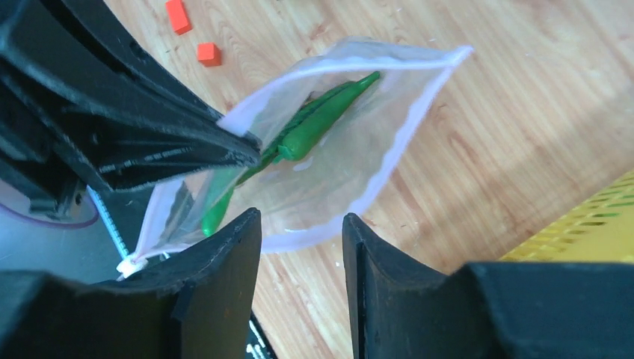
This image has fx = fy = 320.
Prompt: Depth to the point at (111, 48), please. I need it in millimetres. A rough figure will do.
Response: around 125 mm

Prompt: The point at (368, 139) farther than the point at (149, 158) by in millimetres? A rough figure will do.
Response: around 284 mm

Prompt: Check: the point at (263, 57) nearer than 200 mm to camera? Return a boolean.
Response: false

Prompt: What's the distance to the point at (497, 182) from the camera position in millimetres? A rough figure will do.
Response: around 417 mm

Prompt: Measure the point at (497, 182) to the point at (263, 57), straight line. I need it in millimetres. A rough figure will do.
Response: around 369 mm

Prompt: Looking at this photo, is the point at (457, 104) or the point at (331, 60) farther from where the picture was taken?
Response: the point at (457, 104)

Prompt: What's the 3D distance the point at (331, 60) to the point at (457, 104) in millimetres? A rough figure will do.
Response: around 341 mm

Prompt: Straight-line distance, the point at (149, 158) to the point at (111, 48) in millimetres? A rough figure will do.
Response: around 53 mm

